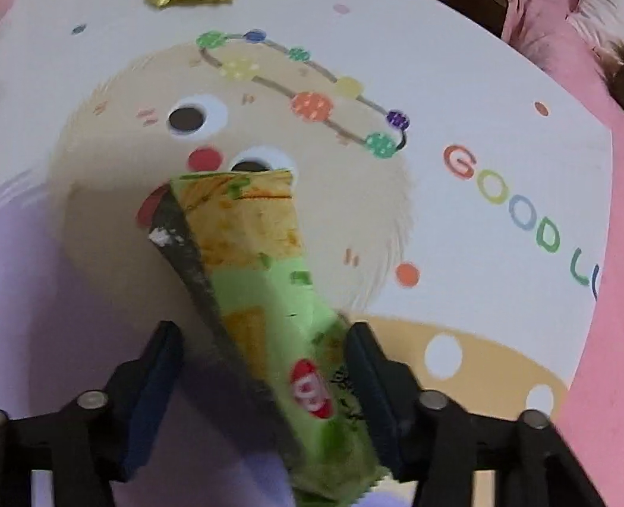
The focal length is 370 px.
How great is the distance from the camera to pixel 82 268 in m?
0.131

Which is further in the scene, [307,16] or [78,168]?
[307,16]

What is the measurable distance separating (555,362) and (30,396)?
23.9 cm

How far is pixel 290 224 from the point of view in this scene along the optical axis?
12.8cm

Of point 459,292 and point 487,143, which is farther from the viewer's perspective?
point 487,143

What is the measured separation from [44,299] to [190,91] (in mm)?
126

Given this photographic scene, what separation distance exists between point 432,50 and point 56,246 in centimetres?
25.2

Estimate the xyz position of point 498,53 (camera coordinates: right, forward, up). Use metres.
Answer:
(0.154, 0.232, 0.153)

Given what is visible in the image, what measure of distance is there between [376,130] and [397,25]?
0.360ft

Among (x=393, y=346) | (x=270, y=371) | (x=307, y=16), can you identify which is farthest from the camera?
(x=307, y=16)

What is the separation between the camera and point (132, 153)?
0.501 feet

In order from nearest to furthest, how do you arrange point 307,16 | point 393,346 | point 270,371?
point 270,371 < point 393,346 < point 307,16

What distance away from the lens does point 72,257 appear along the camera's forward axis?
0.431ft

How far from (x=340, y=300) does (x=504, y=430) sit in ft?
0.274

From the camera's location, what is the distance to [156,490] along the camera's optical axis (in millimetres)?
107

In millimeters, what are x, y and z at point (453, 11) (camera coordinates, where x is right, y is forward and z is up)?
(128, 245, 199)

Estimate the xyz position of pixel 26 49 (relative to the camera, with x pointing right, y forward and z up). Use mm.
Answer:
(-198, 170, 144)

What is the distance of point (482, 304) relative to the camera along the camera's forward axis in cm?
15.3

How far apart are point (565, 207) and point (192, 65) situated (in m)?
0.236

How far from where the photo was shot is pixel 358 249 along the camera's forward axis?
15.3cm

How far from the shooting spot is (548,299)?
0.160m

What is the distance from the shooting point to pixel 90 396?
72mm
